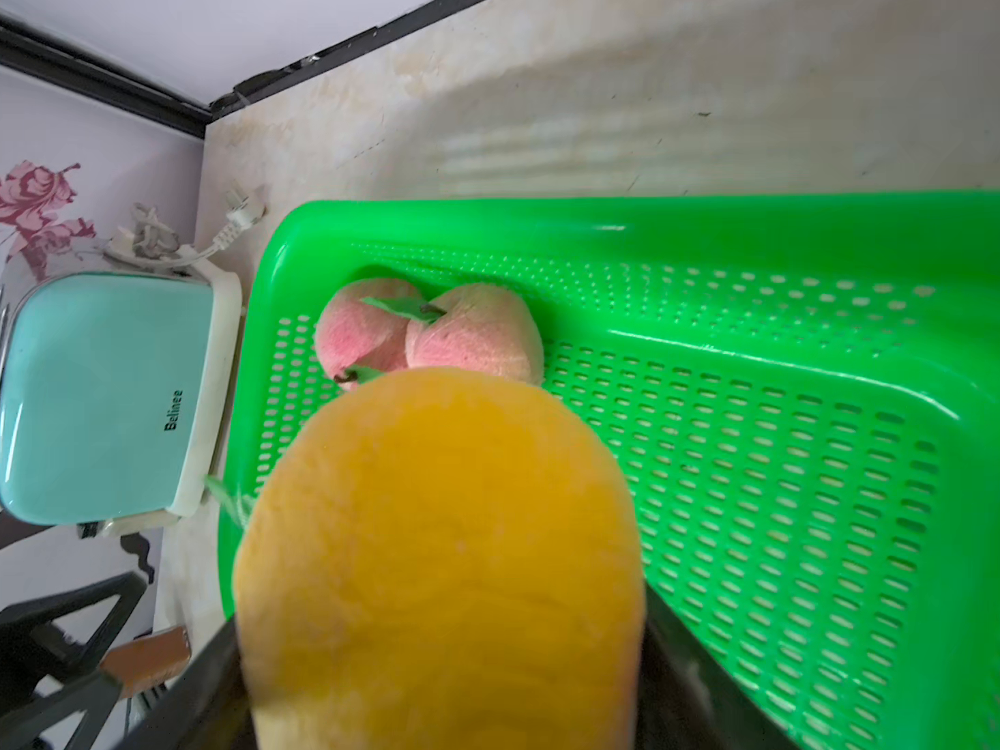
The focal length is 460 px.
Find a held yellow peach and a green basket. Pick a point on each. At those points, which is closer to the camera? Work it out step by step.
Held yellow peach: at (443, 569), depth ≈ 6.7 cm
Green basket: at (798, 241), depth ≈ 11.9 cm
Comparison: 6.7 < 11.9
Closer to the camera: held yellow peach
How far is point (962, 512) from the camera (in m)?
0.154
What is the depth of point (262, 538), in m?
0.075
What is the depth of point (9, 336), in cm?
39.6
